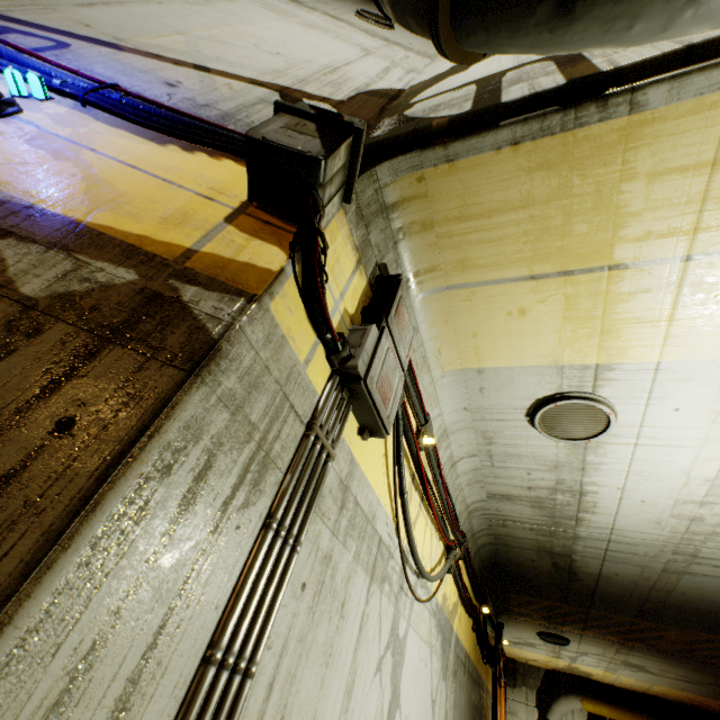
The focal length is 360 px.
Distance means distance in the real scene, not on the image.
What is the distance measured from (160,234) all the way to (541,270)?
109 inches

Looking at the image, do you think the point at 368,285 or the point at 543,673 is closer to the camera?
the point at 368,285

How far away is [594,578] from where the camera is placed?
22.4ft

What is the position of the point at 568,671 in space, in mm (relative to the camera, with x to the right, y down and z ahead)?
(7332, 10929, 12648)

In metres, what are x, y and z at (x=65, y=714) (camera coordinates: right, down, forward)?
(-0.70, 0.84, 0.85)

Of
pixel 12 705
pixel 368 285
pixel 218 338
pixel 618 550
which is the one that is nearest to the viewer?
pixel 12 705

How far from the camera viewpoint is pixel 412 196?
281cm

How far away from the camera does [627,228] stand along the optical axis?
2.60m

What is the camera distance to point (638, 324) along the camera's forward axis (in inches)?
121

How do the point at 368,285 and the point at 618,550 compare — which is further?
the point at 618,550

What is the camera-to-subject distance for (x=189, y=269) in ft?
5.13

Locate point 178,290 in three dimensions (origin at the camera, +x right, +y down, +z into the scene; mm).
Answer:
(-743, -283, 1472)

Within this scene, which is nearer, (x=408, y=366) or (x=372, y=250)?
(x=372, y=250)

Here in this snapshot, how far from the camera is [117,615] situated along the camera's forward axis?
97cm

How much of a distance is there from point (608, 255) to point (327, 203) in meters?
2.21

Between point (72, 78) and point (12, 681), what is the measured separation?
9.68 feet

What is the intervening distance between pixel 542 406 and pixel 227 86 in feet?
14.1

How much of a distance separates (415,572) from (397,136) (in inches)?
150

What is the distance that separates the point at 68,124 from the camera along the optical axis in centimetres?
201

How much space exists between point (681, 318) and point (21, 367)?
13.5ft

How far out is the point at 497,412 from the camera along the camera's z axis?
4.32 m

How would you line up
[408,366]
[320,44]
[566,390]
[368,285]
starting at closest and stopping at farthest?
1. [368,285]
2. [408,366]
3. [566,390]
4. [320,44]

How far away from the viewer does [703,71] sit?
1967 mm
